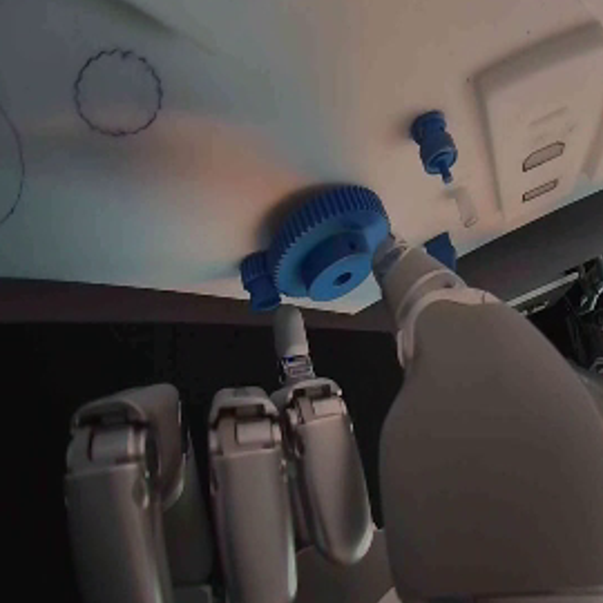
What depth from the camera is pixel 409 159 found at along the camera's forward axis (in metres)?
0.122

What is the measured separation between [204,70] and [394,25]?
5.1 centimetres

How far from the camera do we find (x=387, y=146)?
4.49 inches

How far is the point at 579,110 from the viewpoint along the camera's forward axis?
8.4cm

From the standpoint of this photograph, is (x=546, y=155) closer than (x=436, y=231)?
Yes

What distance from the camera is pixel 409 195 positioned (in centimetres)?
14.7

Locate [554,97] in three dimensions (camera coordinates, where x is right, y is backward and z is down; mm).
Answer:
(90, -80, -69)

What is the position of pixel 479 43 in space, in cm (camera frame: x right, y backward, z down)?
(5.0, -7.3, -6.9)

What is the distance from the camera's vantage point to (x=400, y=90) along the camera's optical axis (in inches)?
3.56

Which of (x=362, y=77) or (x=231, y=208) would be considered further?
(x=231, y=208)

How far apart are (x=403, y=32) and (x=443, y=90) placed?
2.9 cm

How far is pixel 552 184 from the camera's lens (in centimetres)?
13.6

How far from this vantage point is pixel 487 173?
135mm

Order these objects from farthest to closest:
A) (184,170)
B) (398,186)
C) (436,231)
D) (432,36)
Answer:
(436,231)
(398,186)
(184,170)
(432,36)

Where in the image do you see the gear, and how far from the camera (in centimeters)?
(327, 240), 13.7 centimeters

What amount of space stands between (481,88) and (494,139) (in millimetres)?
26

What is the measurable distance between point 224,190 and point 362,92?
0.191 ft

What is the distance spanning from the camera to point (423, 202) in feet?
0.510
